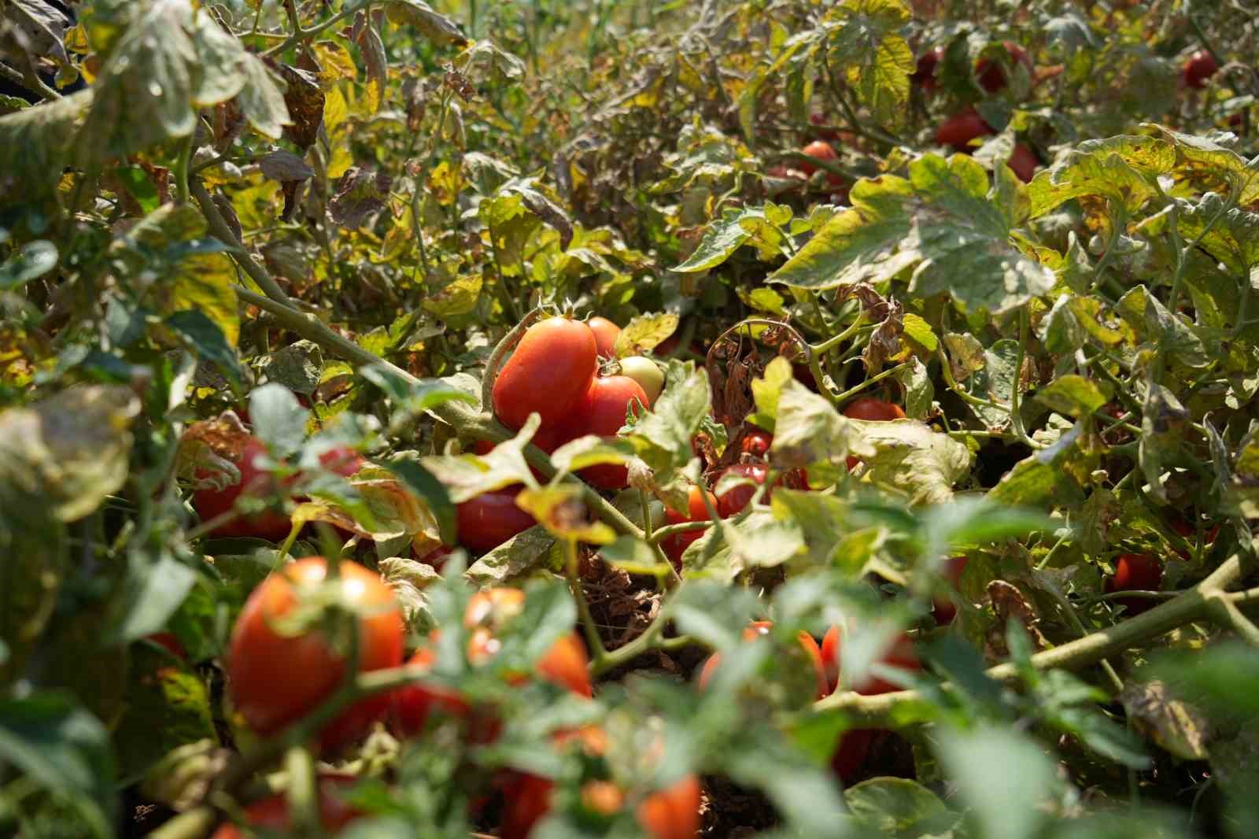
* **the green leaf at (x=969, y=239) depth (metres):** 0.584
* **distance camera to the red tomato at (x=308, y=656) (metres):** 0.454
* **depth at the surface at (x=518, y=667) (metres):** 0.439
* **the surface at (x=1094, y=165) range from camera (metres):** 0.645
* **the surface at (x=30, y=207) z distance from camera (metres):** 0.534
